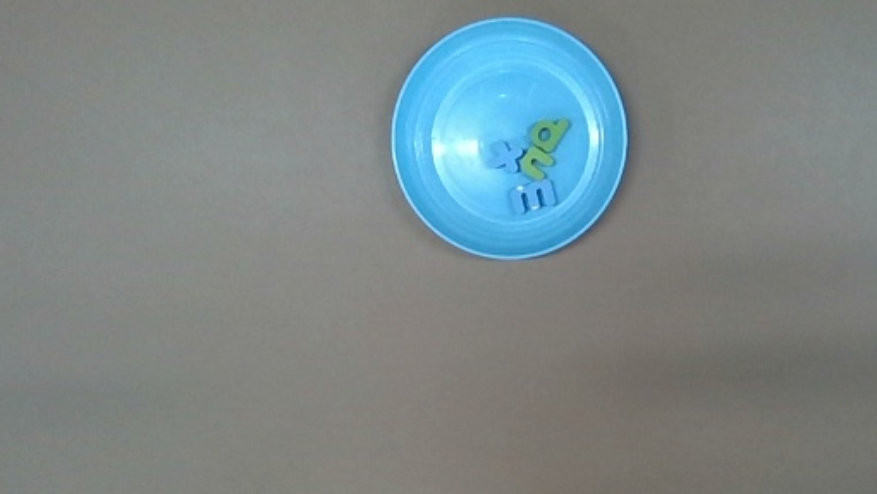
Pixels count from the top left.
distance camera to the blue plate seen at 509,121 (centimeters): 57.7
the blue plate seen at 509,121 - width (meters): 0.198
